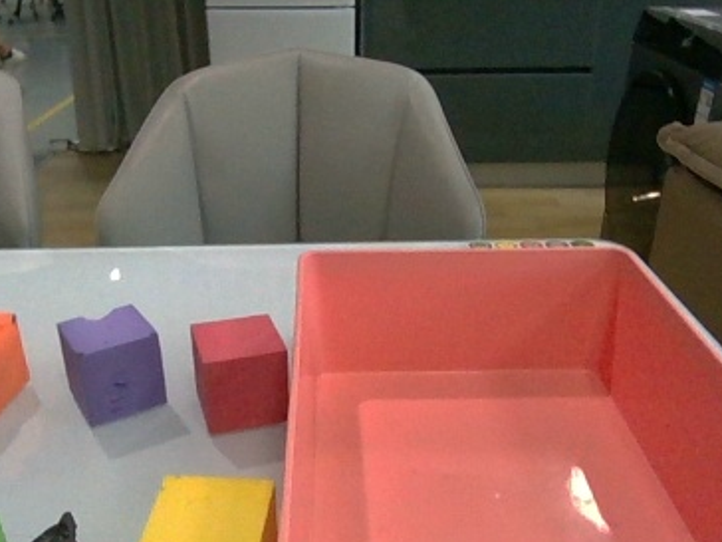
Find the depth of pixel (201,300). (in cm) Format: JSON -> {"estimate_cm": 75.4}
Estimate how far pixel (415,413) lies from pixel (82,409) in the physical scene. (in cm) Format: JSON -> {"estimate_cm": 24.8}
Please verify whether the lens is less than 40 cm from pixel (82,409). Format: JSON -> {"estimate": false}
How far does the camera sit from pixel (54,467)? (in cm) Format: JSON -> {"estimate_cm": 51.8}
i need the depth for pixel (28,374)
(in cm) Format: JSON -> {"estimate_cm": 61.4}
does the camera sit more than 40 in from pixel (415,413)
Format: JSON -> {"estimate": false}
